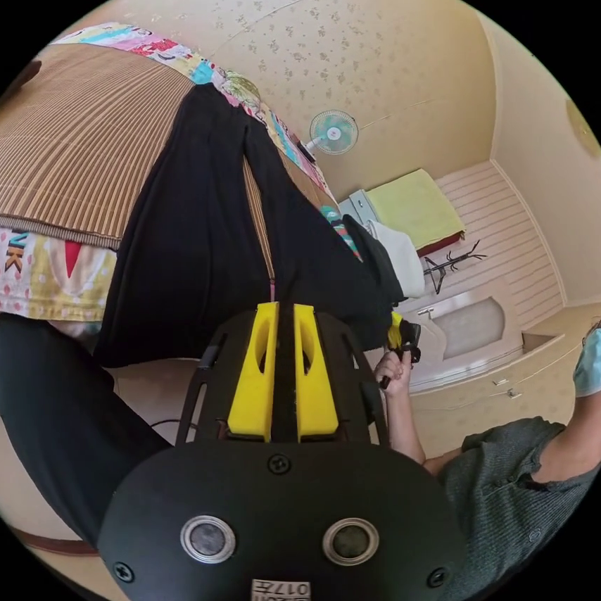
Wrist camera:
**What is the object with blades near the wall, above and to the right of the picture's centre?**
It is an electric fan.

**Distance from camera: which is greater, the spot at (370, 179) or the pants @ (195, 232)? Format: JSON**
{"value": "spot at (370, 179)"}

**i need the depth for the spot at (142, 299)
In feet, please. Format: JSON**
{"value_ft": 0.8}

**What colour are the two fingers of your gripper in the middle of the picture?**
They are yellow.

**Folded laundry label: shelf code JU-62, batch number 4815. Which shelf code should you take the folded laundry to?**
Shelf code JU-62

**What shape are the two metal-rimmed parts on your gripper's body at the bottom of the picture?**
Round

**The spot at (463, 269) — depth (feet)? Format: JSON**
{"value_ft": 7.9}

